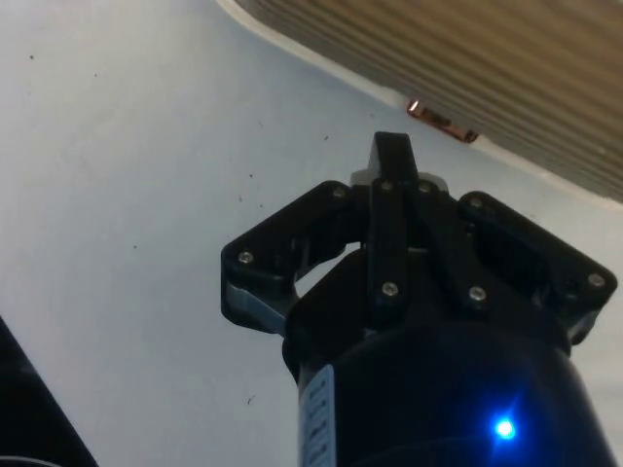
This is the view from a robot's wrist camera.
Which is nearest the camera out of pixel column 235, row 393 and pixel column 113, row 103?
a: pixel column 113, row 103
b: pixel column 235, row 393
a: pixel column 113, row 103
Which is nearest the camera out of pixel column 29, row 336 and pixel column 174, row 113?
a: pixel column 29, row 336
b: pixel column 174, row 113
b: pixel column 174, row 113
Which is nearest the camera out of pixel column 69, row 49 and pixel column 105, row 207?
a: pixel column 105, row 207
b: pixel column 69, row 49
b: pixel column 69, row 49
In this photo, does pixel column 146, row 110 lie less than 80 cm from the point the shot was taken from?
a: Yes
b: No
a: Yes
